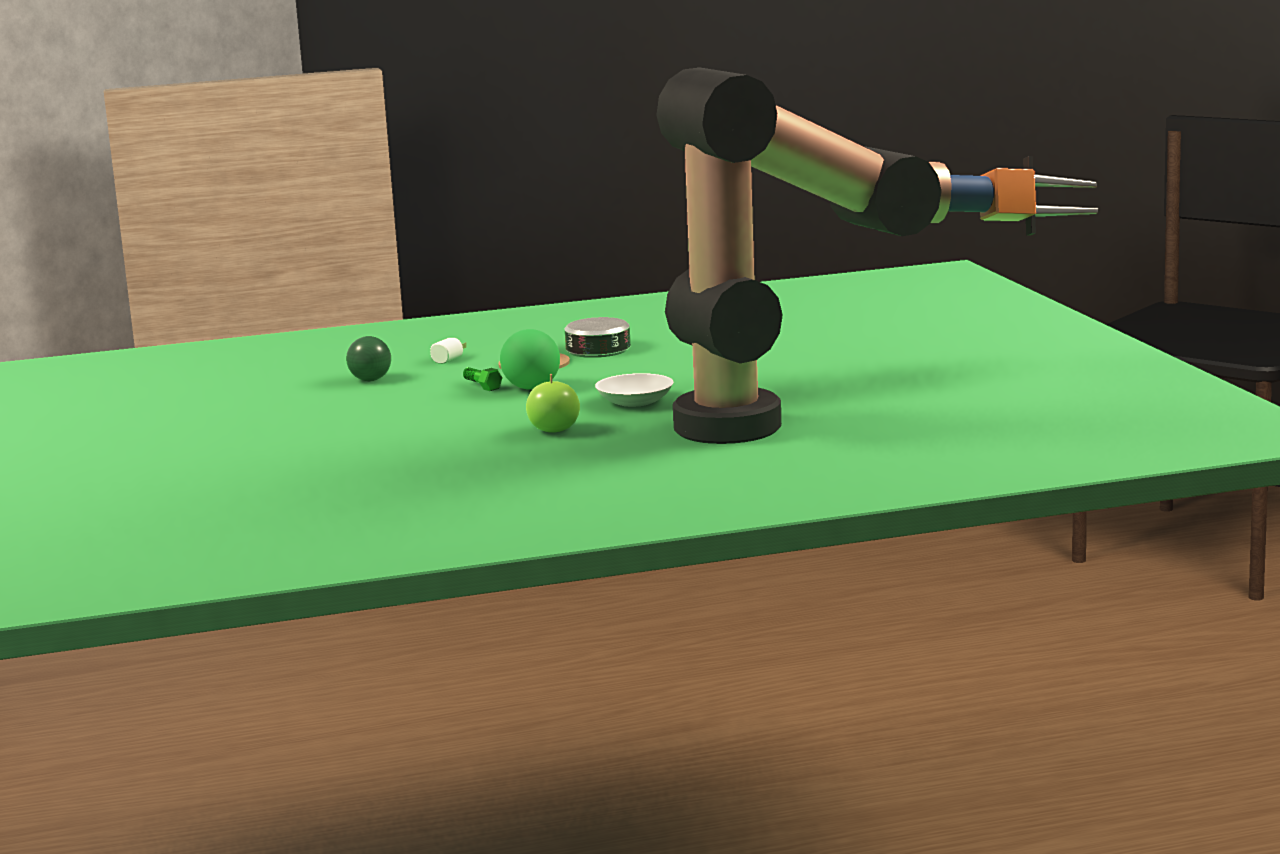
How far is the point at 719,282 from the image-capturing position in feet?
7.40

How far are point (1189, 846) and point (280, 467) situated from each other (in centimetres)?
154.4

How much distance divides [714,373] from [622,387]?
9.08 inches

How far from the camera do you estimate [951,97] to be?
16.099ft

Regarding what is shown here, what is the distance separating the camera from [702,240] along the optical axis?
7.379 ft

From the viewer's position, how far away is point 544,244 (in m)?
5.90

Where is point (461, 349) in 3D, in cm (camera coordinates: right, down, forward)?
(-23.2, -10.1, 269.9)

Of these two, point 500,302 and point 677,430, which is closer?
point 677,430

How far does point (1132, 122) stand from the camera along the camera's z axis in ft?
15.15

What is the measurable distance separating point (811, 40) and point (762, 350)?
3.00 metres

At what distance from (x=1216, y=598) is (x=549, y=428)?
207.1 cm

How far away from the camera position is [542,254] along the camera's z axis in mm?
5918

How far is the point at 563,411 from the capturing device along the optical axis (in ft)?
7.65

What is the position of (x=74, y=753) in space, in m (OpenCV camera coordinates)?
(-0.971, 0.561, 3.570)

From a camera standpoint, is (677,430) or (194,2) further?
(194,2)

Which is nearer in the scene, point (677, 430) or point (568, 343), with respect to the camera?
point (677, 430)

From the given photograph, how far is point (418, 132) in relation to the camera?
6.13m
